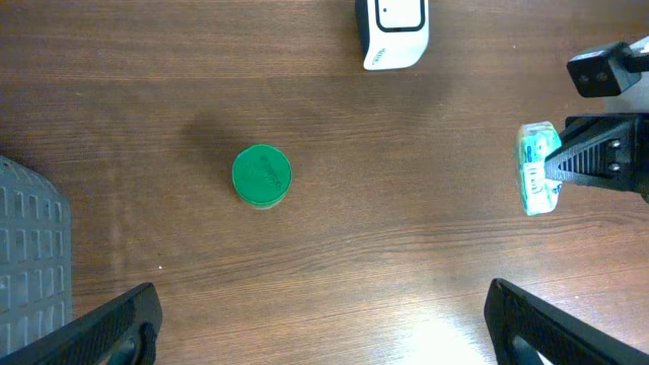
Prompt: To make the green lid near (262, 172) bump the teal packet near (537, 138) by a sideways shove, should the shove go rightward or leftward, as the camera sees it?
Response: Rightward

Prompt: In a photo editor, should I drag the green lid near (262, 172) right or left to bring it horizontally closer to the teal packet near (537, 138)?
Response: Right

